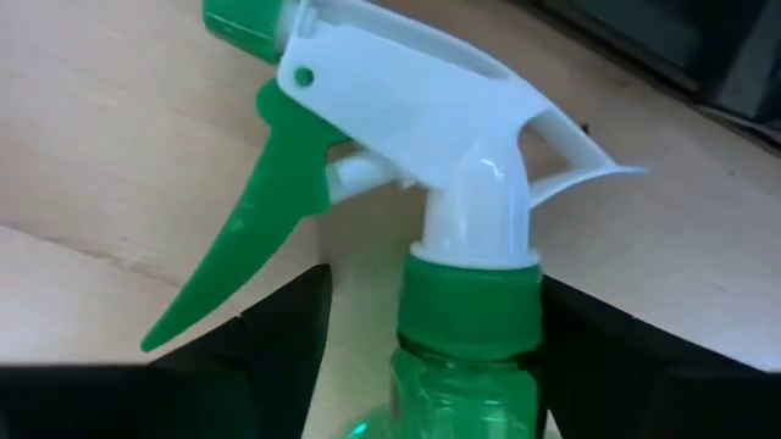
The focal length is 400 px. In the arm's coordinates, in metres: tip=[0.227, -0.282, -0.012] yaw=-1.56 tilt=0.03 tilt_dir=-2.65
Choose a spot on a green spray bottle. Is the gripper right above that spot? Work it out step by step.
Green spray bottle: pixel (383, 85)
Going straight down, the gripper lands at: (426, 284)
Offset right in the picture ≈ -0.011 m
Offset up in the picture ≈ 0.054 m
Picture right, in the arm's axes = (cos(yaw), sin(yaw)) = (cos(-1.56), sin(-1.56)) = (0.011, -1.000)
Picture up, in the arm's axes = (-sin(yaw), cos(yaw)) = (1.000, 0.011)
Move = offset right · picture right + offset up · picture up = -0.011 · (0.011, -1.000) + 0.054 · (1.000, 0.011) = (0.054, 0.012) m
Goal = tip + move = (0.227, -0.282) + (0.054, 0.012) = (0.281, -0.270) m
Length of the move = √(0.054² + 0.012²) = 0.055 m
Lined up (within 0.02 m)? 0.055 ≥ 0.02, so no
